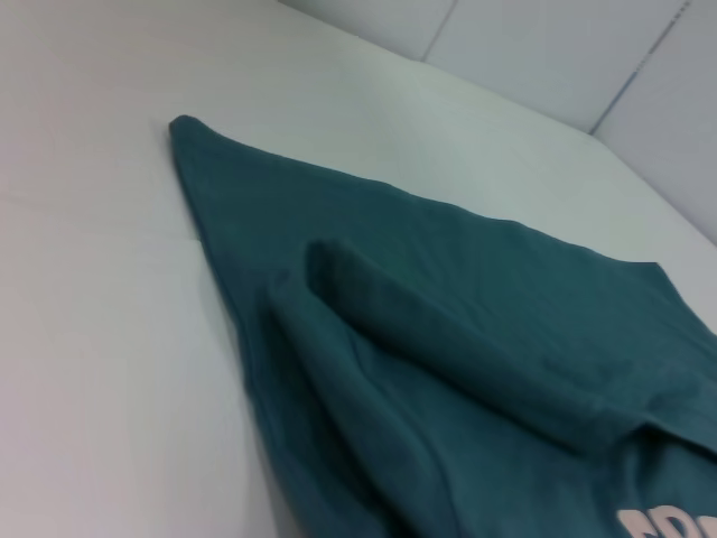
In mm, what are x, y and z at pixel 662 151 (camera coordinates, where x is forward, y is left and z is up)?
(1110, -501, 197)

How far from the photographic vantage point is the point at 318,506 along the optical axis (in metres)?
0.265

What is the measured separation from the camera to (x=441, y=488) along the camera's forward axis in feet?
0.979

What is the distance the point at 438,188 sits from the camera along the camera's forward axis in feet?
2.036

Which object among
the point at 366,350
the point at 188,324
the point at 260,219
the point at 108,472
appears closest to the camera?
the point at 108,472

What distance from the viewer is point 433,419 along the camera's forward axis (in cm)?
34.1

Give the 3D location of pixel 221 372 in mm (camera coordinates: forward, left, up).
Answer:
(300, 57, -43)

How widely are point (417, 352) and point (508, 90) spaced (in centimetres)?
82.7

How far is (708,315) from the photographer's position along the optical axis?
710mm

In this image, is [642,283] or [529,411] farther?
[642,283]

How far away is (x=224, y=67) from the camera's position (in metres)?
0.602

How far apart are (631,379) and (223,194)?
1.015 feet

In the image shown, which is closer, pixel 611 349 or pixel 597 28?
pixel 611 349

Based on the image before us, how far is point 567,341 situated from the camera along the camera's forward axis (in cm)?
49.2

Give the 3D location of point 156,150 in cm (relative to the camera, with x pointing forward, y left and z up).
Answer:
(42.9, 12.2, 7.7)

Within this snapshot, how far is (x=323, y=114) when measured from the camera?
631mm

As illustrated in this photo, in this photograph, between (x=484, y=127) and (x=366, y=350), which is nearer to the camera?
(x=366, y=350)

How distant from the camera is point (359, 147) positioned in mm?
607

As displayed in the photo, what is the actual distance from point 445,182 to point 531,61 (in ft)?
1.759

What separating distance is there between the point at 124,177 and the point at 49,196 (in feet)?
0.175

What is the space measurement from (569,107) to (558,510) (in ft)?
3.144

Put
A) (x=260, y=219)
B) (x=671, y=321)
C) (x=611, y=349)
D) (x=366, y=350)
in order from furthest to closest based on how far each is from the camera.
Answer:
(x=671, y=321), (x=611, y=349), (x=260, y=219), (x=366, y=350)

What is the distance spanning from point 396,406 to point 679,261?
2.032ft
